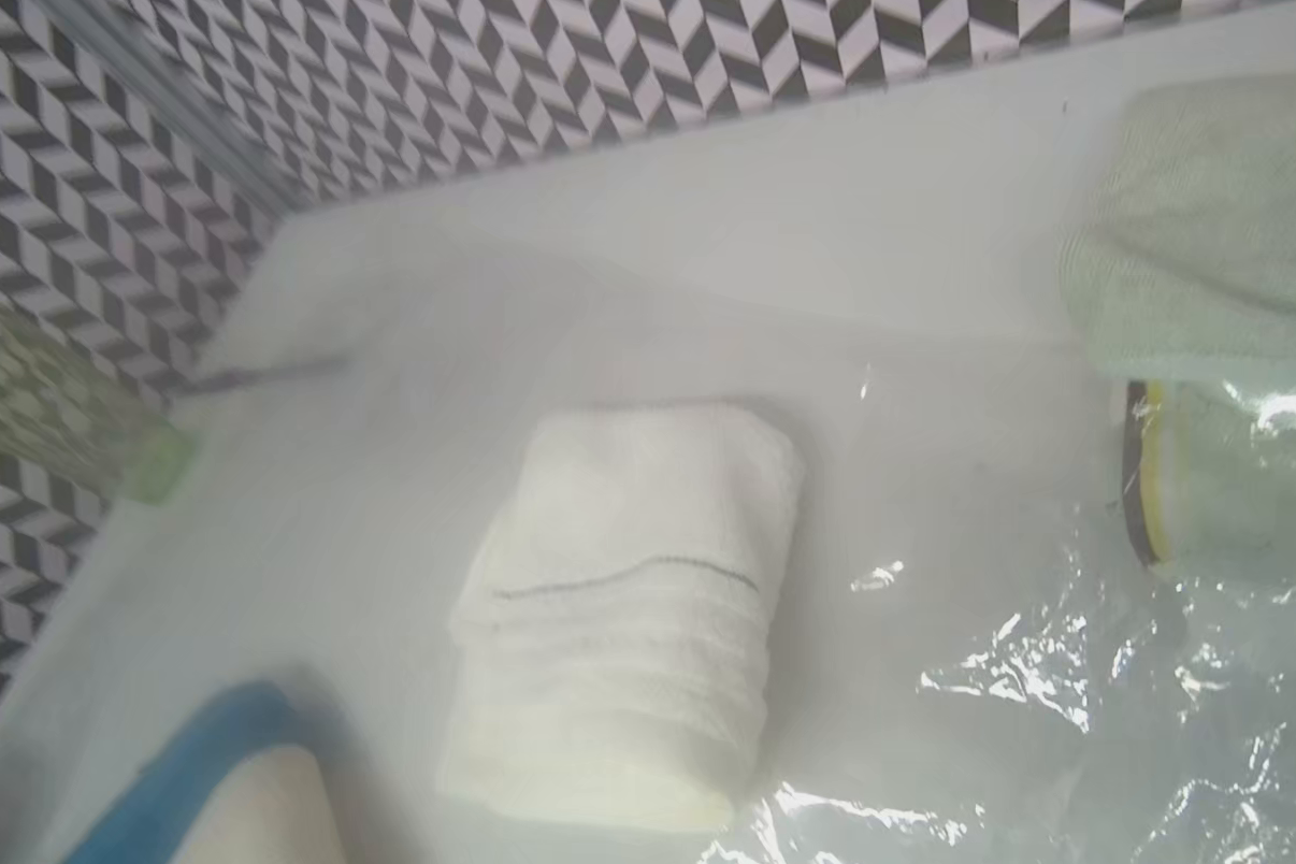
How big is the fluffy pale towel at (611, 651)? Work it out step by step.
Actual size ≈ 16.7 cm
Endpoints: (584, 822), (650, 407)
Apparent size = √((650 - 584)² + (822 - 407)²) = 420 px
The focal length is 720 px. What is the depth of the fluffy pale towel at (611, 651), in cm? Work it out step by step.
Distance = focal length × actual size / apparent size = 720 × 16.7 / 420 = 28.6 cm
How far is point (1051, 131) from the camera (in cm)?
32.7
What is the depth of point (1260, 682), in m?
0.201
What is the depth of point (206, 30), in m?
0.570
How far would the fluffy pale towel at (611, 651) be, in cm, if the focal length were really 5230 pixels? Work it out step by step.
Distance = focal length × actual size / apparent size = 5230 × 16.7 / 420 = 208.0 cm
